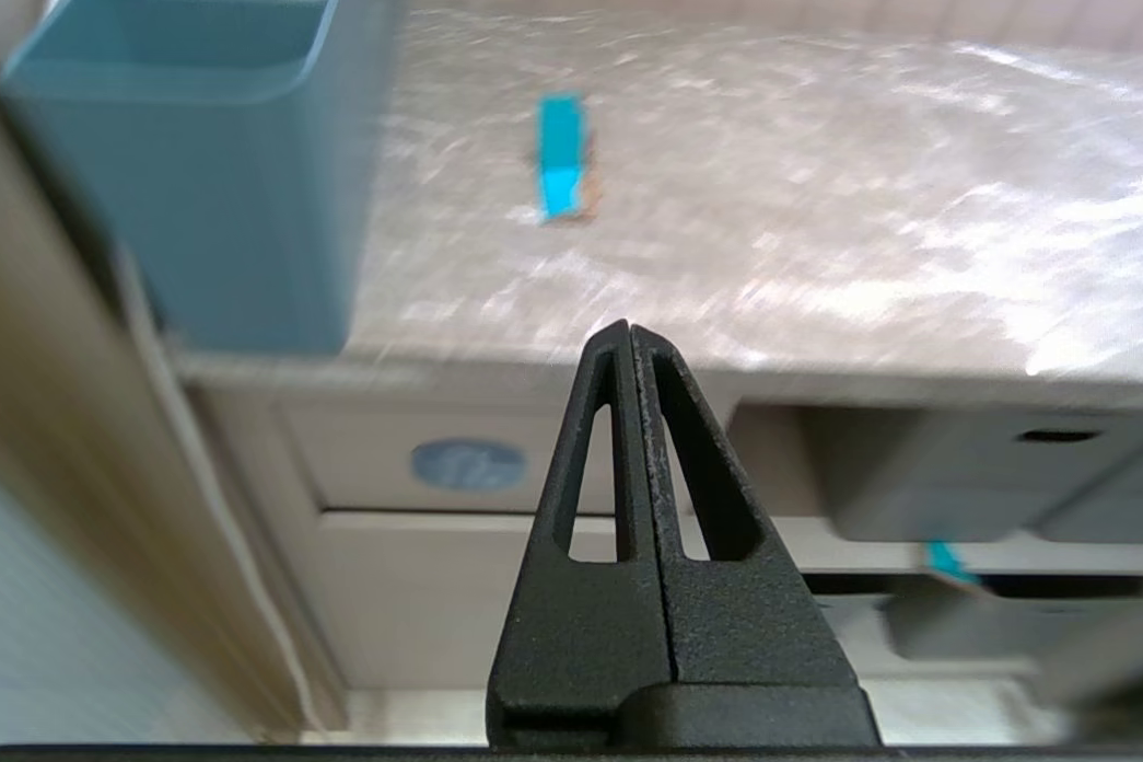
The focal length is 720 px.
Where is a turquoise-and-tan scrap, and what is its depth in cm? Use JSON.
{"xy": [561, 172], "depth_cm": 57.5}
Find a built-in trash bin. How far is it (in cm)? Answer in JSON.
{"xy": [470, 464], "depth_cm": 64.1}
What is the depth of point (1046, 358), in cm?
50.1
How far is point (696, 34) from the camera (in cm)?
76.6
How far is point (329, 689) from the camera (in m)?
1.013
